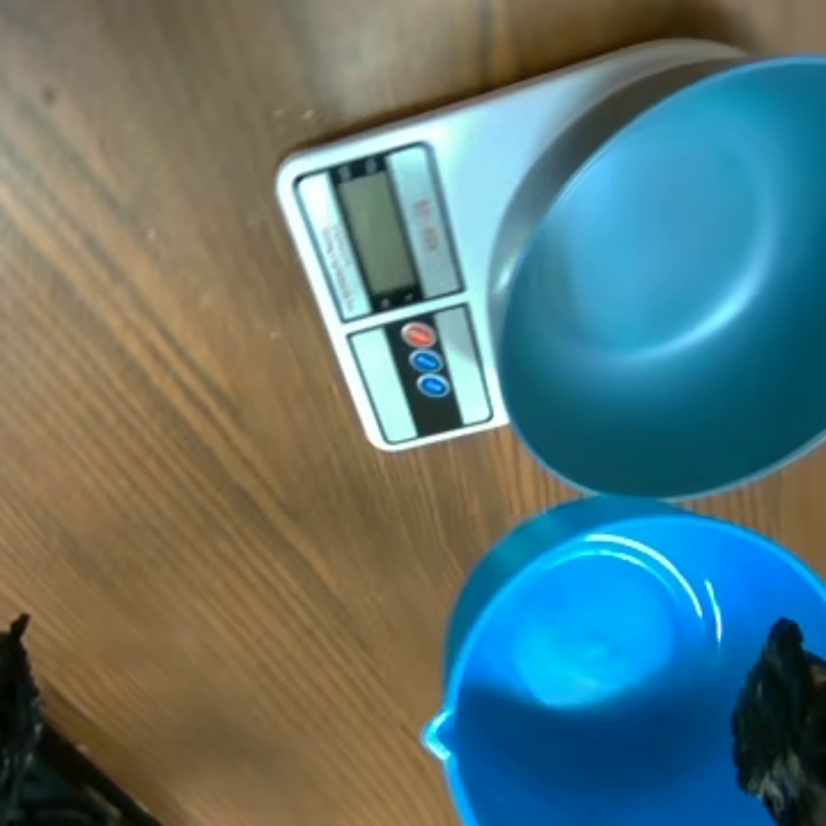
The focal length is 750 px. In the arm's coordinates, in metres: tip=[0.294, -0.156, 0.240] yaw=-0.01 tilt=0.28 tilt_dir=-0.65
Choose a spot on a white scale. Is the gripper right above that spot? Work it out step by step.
White scale: pixel (416, 203)
Going straight down, the gripper lands at: (262, 139)
Error right in the picture ≈ 0.057 m
Error up in the picture ≈ -0.021 m
Picture right, in the arm's axes = (cos(yaw), sin(yaw)) = (cos(-0.01), sin(-0.01)) = (1.000, -0.010)
Picture up, in the arm's axes = (-sin(yaw), cos(yaw)) = (0.010, 1.000)
Move = error right · picture right + error up · picture up = 0.057 · (1.000, -0.010) + (-0.021) · (0.010, 1.000) = (0.057, -0.022) m
New position = tip + move = (0.294, -0.156) + (0.057, -0.022) = (0.351, -0.178) m
Distance to move = √(0.057² + (-0.022)²) = 0.061 m
Lined up (within 0.02 m)? 0.061 ≥ 0.02, so no
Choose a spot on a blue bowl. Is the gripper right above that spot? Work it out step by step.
Blue bowl: pixel (744, 253)
Going straight down, the gripper lands at: (262, 139)
Error right in the picture ≈ 0.196 m
Error up in the picture ≈ -0.043 m
Picture right, in the arm's axes = (cos(yaw), sin(yaw)) = (cos(-0.01), sin(-0.01)) = (1.000, -0.010)
Picture up, in the arm's axes = (-sin(yaw), cos(yaw)) = (0.010, 1.000)
Move = error right · picture right + error up · picture up = 0.196 · (1.000, -0.010) + (-0.043) · (0.010, 1.000) = (0.196, -0.045) m
New position = tip + move = (0.294, -0.156) + (0.196, -0.045) = (0.490, -0.201) m
Distance to move = √(0.196² + (-0.045)²) = 0.201 m
Lined up (within 0.02 m)? 0.201 ≥ 0.02, so no
